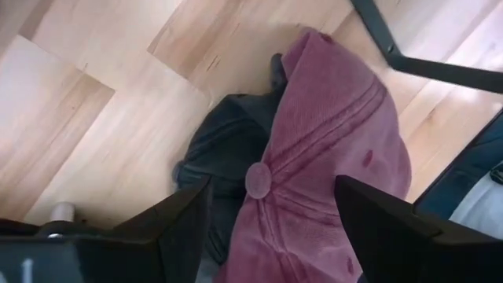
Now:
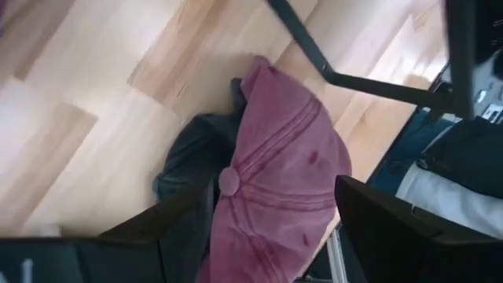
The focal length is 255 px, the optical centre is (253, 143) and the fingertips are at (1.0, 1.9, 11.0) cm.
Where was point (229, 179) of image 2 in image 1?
[258, 178]
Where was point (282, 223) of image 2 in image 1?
[323, 243]
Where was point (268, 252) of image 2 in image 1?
[300, 276]
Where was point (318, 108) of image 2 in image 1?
[383, 93]
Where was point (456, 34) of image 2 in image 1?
out of view
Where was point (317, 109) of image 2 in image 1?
[382, 95]
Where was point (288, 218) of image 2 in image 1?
[332, 236]
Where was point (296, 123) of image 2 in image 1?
[354, 111]
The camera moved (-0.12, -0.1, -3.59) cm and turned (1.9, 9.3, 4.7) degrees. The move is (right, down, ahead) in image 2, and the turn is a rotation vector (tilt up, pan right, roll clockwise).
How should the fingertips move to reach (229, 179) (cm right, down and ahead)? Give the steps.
Match in image 1: (258, 178)
Lens distortion: small
With the camera's turn undone = (258, 178) rotated by (-1.9, -9.3, -4.7) degrees = (220, 188)
Disparity in x = 220 - 229 = -9 px, too small to triangulate
Depth ≈ 15.4 cm
Right of the camera = (x - centre x) * depth / focal length = (229 - 253) * 15.4 / 255 = -1.4 cm
Down from the camera = (y - centre y) * depth / focal length = (179 - 143) * 15.4 / 255 = 2.2 cm
Offset = (right, down, depth) - fingertips = (-1.4, 2.2, 15.4) - (1.0, 1.9, 11.0) = (-2.4, 0.3, 4.4) cm
Between the fingers? no
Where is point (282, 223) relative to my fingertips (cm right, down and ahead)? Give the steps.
Match in image 1: (323, 243)
Lens distortion: small
With the camera's turn undone = (323, 243) rotated by (-1.9, -9.3, -4.7) degrees = (289, 245)
Disparity in y = 245 - 223 = 22 px
Pixels from centre = 245 - 143 = 102 px
Depth = (focal length * move down - pixels from centre * move ahead) / disparity = (255 * (-0.1) - 102 * (-3.59)) / 22 = (-25.5 - (-366.18)) / 22 = 340.68 / 22 = 15.5 cm
Right of the camera = (x - centre x) * depth / focal length = (282 - 253) * 15.5 / 255 = 1.8 cm
Down from the camera = (y - centre y) * depth / focal length = (223 - 143) * 15.5 / 255 = 4.9 cm
Offset = (right, down, depth) - fingertips = (1.8, 4.9, 15.5) - (1.0, 1.9, 11.0) = (0.8, 3.0, 4.5) cm
Between the fingers? no
